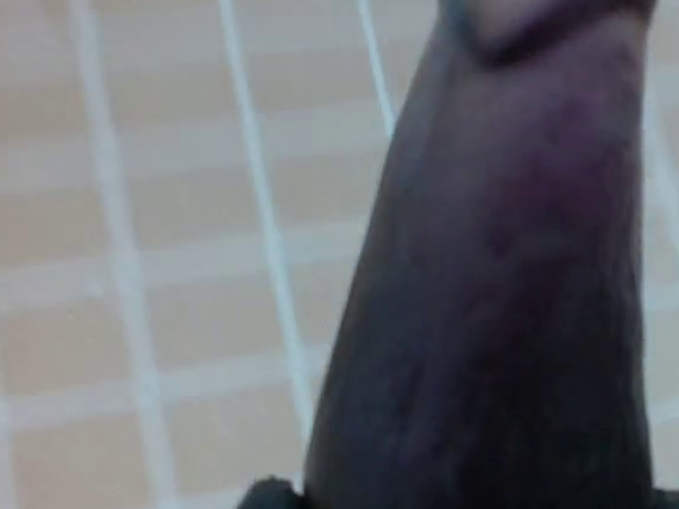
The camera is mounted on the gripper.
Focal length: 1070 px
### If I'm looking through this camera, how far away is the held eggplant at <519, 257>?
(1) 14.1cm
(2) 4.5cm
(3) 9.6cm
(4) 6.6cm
3

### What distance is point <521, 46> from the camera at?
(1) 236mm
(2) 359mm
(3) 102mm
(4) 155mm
3

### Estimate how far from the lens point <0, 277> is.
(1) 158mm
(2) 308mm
2

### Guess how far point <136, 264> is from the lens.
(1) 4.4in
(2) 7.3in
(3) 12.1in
3

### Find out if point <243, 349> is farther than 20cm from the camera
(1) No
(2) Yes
2

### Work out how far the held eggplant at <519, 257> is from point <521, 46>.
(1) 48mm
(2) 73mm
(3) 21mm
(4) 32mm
3

